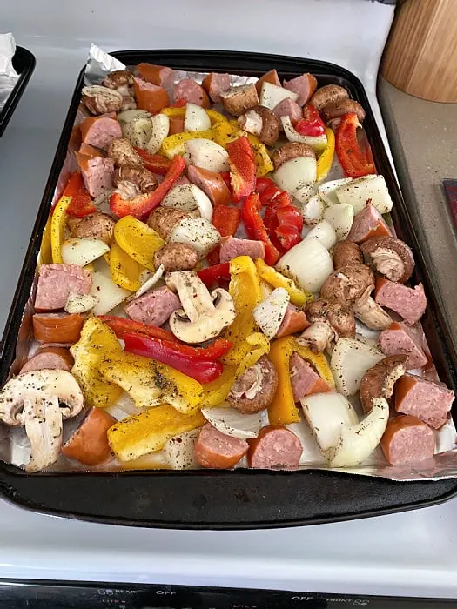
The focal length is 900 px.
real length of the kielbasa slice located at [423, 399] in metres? ~0.035m.
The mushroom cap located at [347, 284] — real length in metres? ~0.036m.
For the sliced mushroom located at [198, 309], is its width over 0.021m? Yes.
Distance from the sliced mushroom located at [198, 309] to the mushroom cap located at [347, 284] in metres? ~0.098m.
